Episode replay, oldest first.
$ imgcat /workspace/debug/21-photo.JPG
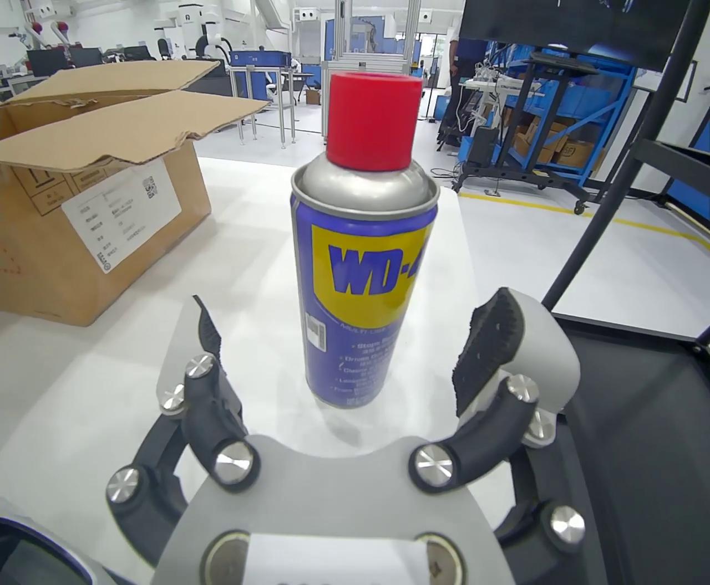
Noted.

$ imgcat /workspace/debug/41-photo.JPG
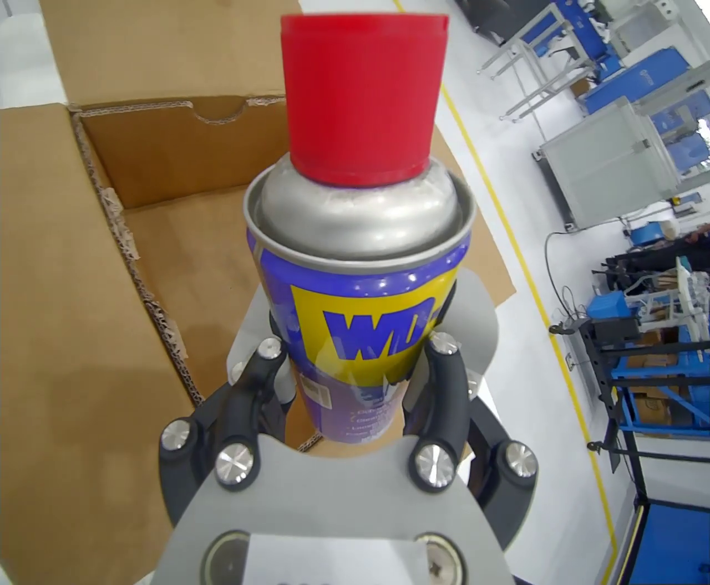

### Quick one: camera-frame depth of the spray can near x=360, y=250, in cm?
6.1 centimeters

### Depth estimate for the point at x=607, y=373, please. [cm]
200.6 centimeters

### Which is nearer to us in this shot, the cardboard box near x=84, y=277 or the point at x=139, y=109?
the cardboard box near x=84, y=277

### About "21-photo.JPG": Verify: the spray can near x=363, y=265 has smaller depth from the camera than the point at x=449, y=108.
yes

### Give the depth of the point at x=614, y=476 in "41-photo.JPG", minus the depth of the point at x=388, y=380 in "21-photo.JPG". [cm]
187.4 centimeters

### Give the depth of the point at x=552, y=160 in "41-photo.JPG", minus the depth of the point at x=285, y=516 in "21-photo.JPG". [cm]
264.1 centimeters

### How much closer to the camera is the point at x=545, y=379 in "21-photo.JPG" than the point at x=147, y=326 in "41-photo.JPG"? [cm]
9.2 centimeters

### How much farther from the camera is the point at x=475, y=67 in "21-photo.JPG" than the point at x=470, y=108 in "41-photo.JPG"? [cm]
54.1 centimeters

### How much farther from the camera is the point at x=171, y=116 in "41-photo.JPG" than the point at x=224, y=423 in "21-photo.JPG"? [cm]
14.4 centimeters

